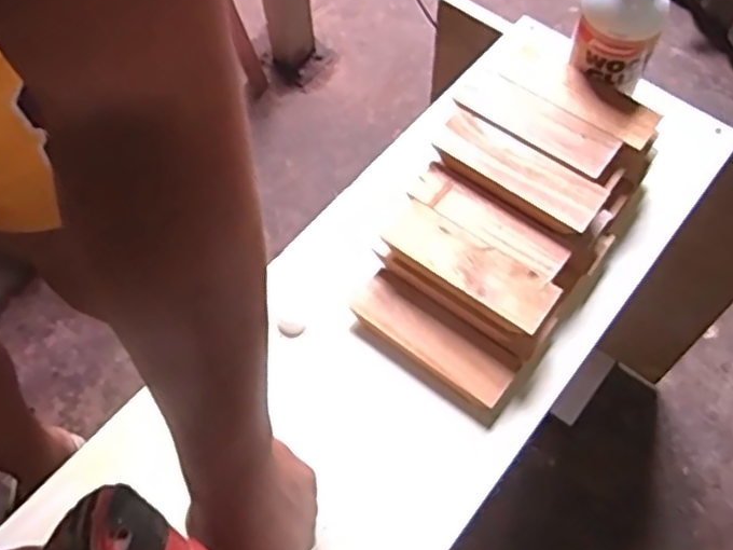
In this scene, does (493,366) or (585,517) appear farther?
(585,517)

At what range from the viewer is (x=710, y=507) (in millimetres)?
985

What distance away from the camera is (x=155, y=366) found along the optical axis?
377 millimetres

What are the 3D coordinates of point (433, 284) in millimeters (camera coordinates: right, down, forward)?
(55, 7, 558)

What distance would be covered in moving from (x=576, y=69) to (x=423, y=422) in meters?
0.335

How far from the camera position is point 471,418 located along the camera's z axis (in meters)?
0.547

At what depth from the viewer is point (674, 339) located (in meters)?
0.975

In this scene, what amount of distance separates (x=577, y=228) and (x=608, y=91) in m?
0.143

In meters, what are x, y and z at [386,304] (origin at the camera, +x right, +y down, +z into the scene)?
(0.017, 0.024, 0.575)

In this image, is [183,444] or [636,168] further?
[636,168]

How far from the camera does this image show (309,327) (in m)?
0.588

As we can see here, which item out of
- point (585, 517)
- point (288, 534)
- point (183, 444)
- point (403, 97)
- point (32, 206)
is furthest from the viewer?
point (403, 97)

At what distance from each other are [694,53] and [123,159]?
1.415 metres

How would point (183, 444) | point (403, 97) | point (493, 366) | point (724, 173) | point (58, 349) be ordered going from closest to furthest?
point (183, 444) < point (493, 366) < point (724, 173) < point (58, 349) < point (403, 97)

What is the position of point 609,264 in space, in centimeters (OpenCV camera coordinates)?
(21.0, -0.9, 58.9)

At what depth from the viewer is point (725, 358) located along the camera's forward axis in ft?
3.564

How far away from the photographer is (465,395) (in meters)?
0.552

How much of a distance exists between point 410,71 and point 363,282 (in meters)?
0.928

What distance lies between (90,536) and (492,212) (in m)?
0.376

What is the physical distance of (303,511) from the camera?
1.496 ft

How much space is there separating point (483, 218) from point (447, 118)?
9.5cm

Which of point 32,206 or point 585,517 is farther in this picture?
point 585,517

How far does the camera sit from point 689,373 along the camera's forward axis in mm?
1086
